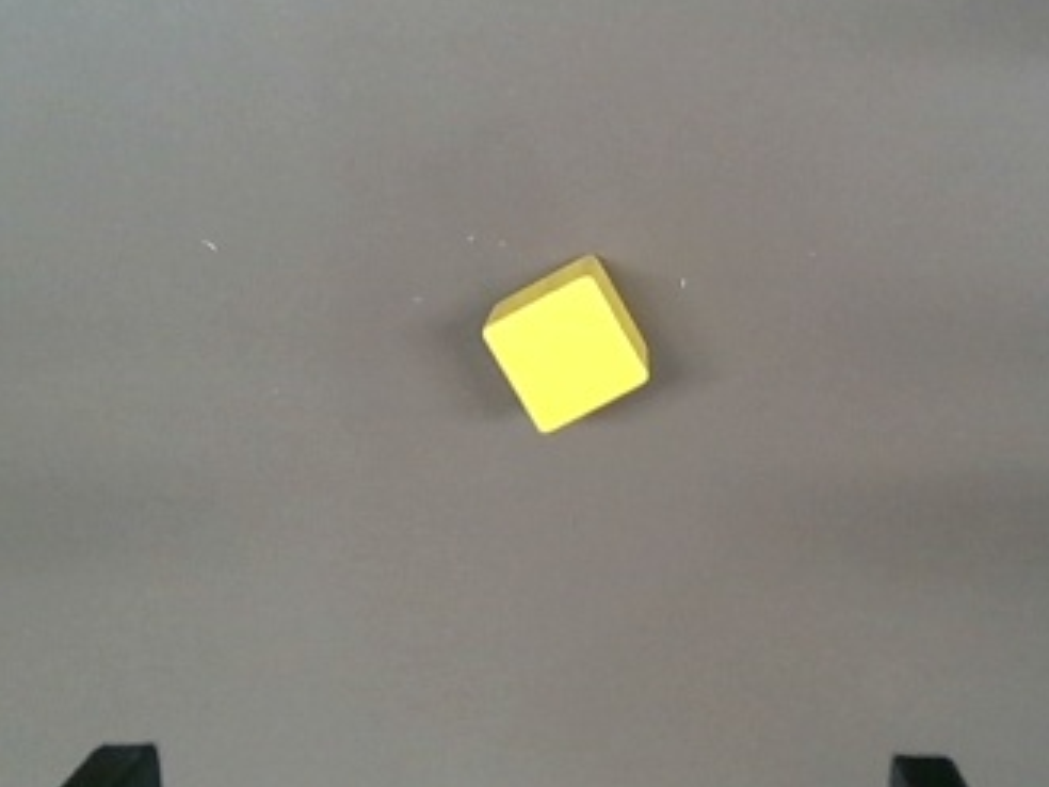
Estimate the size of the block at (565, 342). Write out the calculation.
Actual span ≈ 5.5 cm
Edge pixels: (534, 284), (600, 408)
Span in pixels = sqrt((600 - 534)^2 + (408 - 284)^2) = 140 px
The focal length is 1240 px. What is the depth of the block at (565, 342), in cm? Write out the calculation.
Depth = focal length * actual span / span in pixels = 1240 * 5.5 / 140 = 48.7 cm
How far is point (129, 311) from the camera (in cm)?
53.1
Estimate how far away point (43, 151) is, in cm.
51.6
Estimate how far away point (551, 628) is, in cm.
56.4
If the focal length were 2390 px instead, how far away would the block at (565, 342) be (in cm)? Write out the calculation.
Depth = focal length * actual span / span in pixels = 2390 * 5.5 / 140 = 93.9 cm
